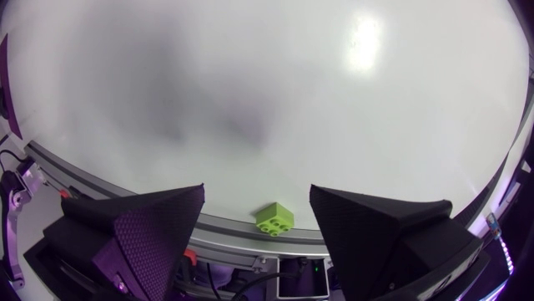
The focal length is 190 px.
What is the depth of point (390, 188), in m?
0.19
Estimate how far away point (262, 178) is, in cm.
18.6
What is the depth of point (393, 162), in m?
0.17
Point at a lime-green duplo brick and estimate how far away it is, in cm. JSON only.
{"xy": [275, 219], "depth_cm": 19.2}
